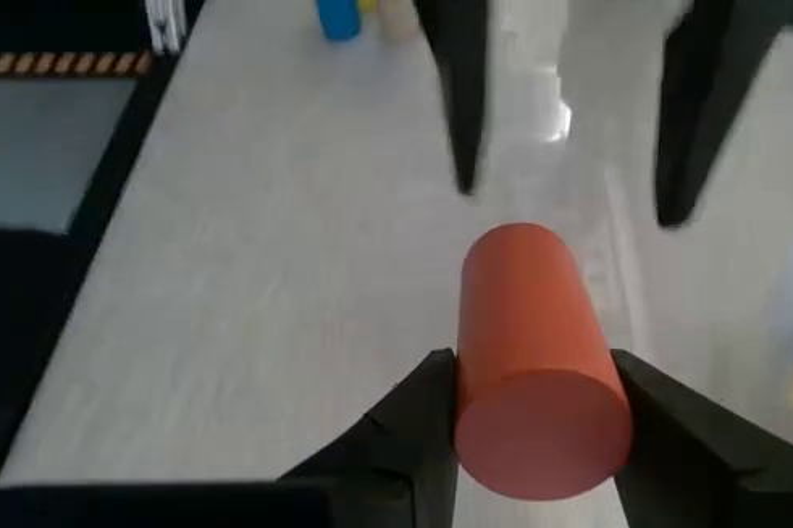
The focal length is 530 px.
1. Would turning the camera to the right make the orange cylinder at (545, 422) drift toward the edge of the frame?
No.
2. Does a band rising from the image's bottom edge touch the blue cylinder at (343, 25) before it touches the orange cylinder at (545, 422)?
No.
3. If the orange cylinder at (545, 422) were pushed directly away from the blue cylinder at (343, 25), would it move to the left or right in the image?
Right.
